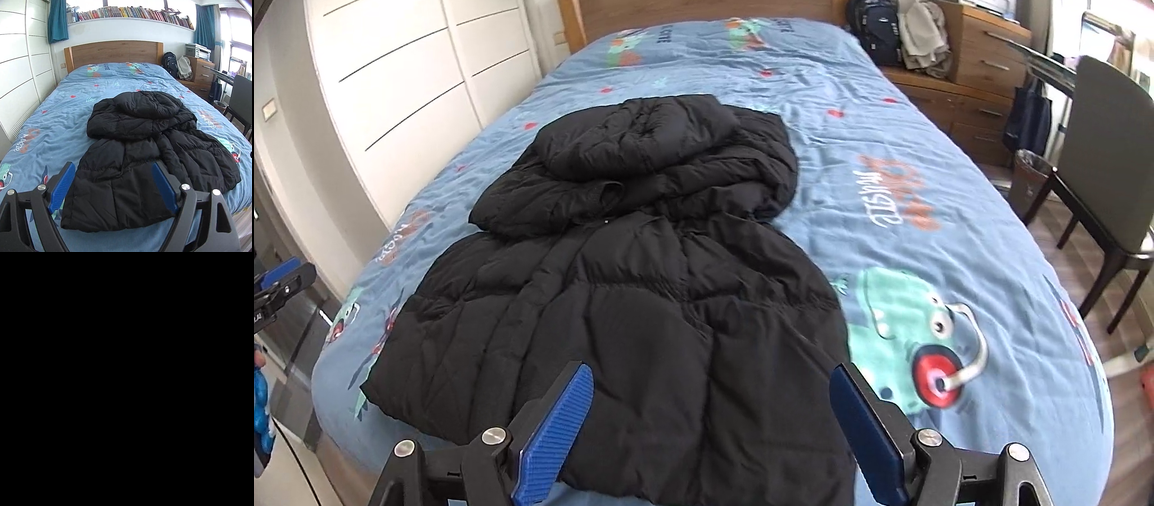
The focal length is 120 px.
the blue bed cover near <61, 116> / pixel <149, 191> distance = 62.8 cm
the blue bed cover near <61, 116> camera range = 63.7 cm
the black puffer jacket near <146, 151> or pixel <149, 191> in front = pixel <149, 191>
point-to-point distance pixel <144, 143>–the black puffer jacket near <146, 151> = 3.8 cm
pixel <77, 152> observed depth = 42.8 cm
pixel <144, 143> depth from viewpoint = 37.9 cm
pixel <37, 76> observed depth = 110.8 cm
